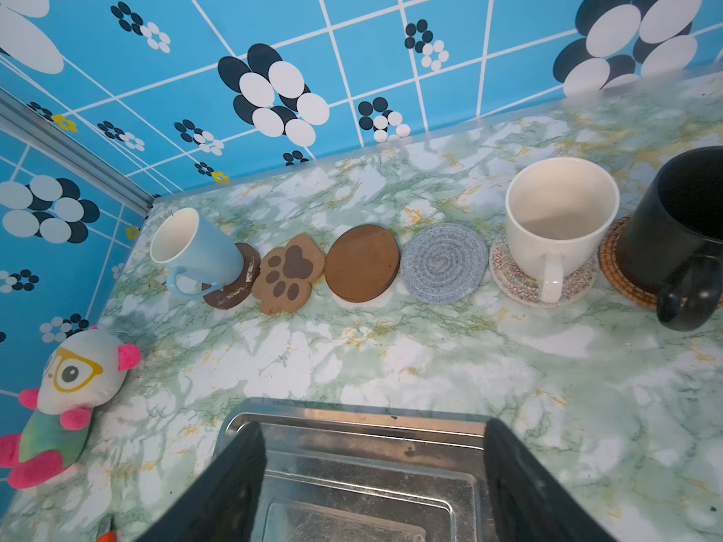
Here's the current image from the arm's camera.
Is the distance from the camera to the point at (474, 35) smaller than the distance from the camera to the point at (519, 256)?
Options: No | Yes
No
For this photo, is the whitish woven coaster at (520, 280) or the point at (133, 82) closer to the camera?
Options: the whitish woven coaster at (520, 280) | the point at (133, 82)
the whitish woven coaster at (520, 280)
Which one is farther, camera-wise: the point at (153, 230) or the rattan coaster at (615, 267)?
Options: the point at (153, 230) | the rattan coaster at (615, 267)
the point at (153, 230)
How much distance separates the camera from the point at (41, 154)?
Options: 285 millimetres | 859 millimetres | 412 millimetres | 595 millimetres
595 millimetres
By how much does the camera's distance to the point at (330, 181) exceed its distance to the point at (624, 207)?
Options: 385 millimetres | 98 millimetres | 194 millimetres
194 millimetres
